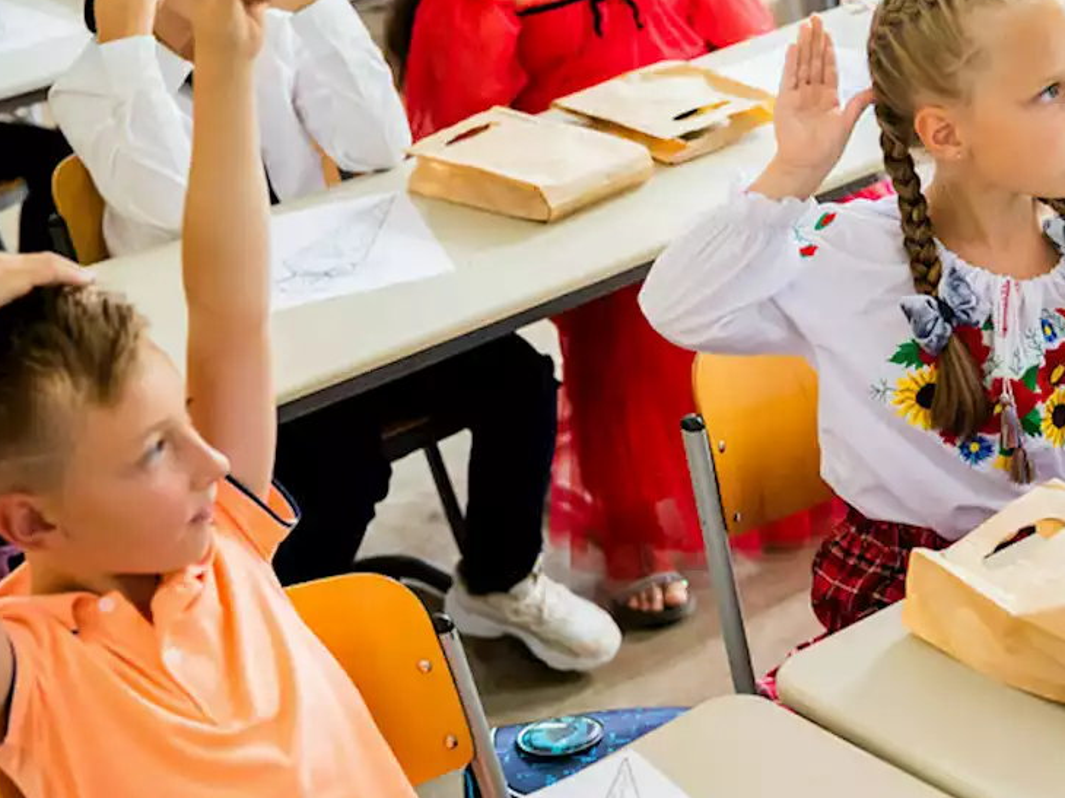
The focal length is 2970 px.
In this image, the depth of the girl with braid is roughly 2.44 m.
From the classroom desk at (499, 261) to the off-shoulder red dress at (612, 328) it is 0.52 m.
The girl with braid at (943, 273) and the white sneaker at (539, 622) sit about 0.95 m from each other.
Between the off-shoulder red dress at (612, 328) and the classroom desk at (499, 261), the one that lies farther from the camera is the off-shoulder red dress.
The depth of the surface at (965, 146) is 2.42 m.
